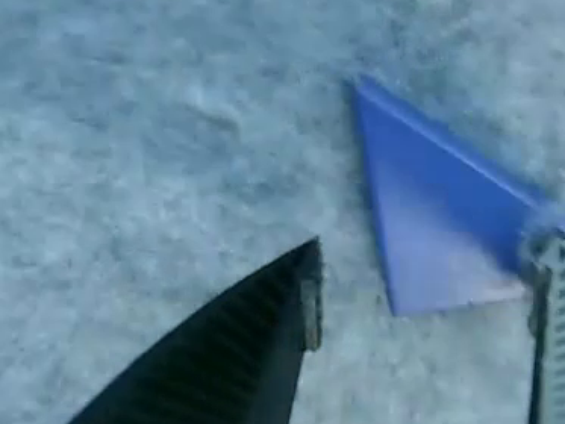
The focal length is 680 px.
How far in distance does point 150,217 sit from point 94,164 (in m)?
0.014

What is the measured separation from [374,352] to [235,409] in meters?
0.059

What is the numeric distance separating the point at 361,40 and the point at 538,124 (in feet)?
0.113

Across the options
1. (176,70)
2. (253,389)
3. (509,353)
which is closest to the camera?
(253,389)

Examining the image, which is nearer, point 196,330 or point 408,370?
point 196,330

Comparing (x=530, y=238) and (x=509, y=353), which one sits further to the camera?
(x=509, y=353)

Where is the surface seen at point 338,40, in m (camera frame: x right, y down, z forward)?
(0.009, -0.029, 0.112)

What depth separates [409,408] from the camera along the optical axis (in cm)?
15.4

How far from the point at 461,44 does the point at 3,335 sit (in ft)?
0.366

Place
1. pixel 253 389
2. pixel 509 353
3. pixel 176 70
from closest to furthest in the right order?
pixel 253 389
pixel 176 70
pixel 509 353

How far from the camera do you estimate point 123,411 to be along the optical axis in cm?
9.2

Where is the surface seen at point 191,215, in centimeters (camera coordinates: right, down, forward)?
(-1.7, 0.1, 13.3)

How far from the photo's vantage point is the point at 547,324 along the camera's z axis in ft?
0.329

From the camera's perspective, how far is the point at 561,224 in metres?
0.121

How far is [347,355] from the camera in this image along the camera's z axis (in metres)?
0.148

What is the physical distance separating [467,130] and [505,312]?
0.139 ft

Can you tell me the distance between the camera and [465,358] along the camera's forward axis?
0.145 m

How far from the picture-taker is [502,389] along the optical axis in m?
0.148

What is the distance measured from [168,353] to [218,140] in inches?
1.58

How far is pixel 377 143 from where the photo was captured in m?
0.115

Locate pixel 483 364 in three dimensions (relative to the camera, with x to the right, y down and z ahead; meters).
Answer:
(0.043, 0.032, 0.145)

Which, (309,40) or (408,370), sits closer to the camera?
(309,40)

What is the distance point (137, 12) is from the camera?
0.114m
